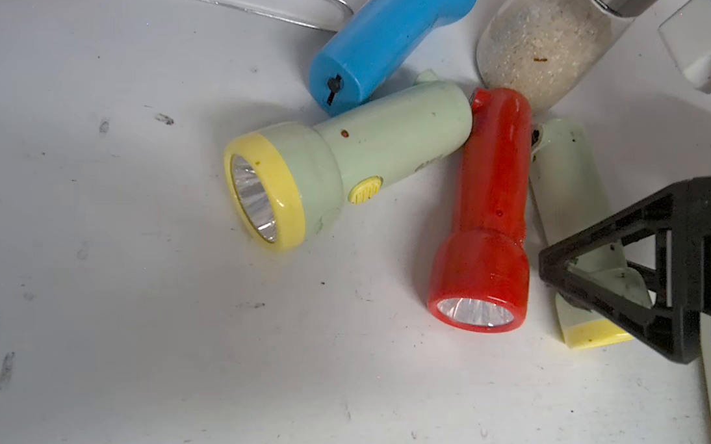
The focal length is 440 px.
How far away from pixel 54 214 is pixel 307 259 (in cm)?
9.9

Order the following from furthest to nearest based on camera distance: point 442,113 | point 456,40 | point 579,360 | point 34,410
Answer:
point 456,40 → point 579,360 → point 442,113 → point 34,410

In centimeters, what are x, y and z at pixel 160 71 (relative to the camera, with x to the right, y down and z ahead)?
(-8.7, -6.2, 21.2)

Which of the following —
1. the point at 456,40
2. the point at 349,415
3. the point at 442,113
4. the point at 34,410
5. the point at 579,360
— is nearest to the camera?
the point at 34,410

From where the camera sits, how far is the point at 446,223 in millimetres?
236

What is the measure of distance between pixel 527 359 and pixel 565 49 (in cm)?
15.5

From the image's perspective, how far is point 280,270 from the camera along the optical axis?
0.198 metres

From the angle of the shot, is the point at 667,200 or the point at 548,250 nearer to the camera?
the point at 667,200

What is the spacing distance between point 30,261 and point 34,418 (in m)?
0.053

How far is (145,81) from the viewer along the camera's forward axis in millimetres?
209

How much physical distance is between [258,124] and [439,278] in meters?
0.110

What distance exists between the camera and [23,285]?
0.167 m

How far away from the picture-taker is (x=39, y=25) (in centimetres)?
20.2

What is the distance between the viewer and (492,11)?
0.303 m

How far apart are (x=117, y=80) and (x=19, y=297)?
0.307 feet

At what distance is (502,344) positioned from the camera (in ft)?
0.730

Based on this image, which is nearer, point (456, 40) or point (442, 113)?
point (442, 113)

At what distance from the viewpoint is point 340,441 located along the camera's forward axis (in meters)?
0.181

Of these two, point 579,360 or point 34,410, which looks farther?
point 579,360

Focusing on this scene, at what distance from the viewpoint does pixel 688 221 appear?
156mm

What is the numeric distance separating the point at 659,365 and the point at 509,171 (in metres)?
0.160

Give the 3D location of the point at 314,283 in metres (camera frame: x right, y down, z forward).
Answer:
(-0.018, 0.027, 0.201)

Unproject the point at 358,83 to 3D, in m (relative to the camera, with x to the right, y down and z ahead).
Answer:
(0.002, -0.057, 0.204)
